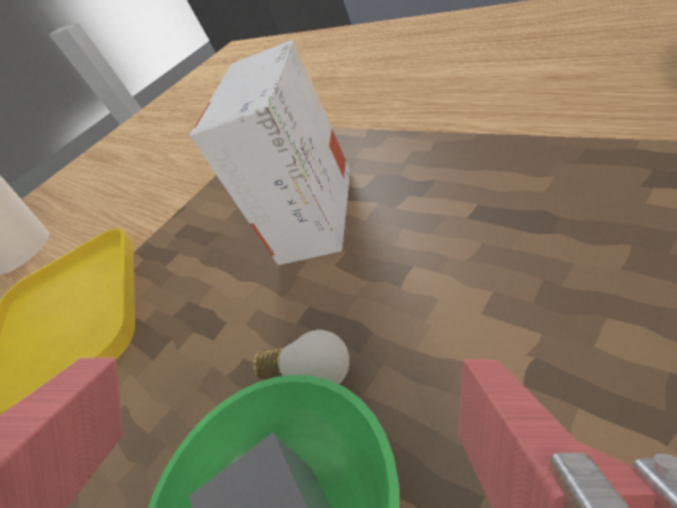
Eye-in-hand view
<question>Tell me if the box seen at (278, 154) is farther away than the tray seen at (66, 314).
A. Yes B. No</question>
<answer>B.</answer>
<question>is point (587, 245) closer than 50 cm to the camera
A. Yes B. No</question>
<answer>A.</answer>
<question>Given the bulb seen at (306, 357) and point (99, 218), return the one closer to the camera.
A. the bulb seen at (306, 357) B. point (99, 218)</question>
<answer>A.</answer>
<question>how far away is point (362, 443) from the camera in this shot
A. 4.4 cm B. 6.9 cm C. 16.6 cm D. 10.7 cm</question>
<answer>C.</answer>
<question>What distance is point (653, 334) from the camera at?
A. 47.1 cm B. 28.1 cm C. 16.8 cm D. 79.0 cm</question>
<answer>C.</answer>
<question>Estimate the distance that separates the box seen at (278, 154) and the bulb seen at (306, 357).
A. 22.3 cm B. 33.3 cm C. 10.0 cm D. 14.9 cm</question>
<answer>C.</answer>
